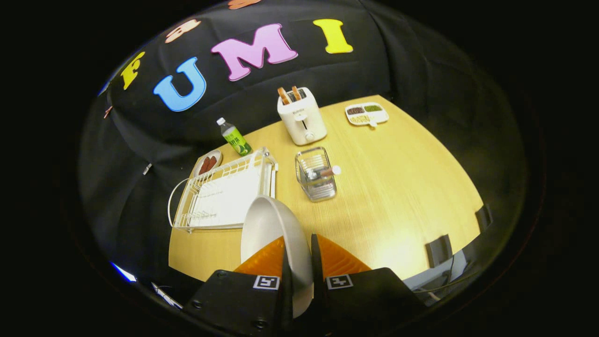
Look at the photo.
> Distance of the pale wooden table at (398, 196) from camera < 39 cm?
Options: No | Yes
Yes
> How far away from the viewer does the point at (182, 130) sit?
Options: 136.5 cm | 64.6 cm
64.6 cm
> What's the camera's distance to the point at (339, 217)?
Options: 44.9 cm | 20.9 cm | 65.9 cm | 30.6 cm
30.6 cm
